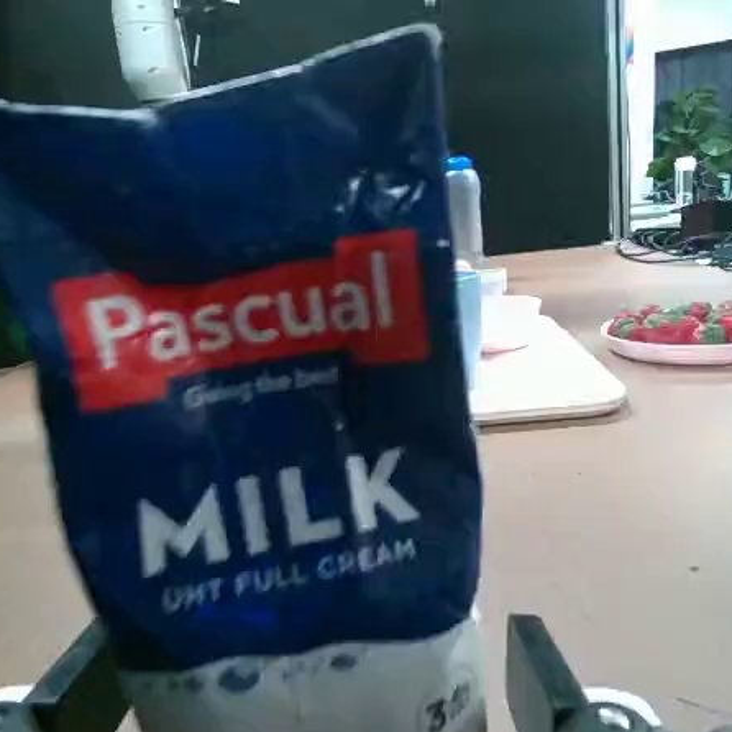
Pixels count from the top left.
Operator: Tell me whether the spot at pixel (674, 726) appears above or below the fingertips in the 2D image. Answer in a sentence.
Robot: The spot at pixel (674, 726) appears below the fingertips in the 2D image.
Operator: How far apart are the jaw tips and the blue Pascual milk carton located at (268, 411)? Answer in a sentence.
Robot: The blue Pascual milk carton located at (268, 411) sits 0.078 m from the gripper's fingertips.
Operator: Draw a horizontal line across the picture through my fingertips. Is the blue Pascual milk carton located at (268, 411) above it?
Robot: Yes.
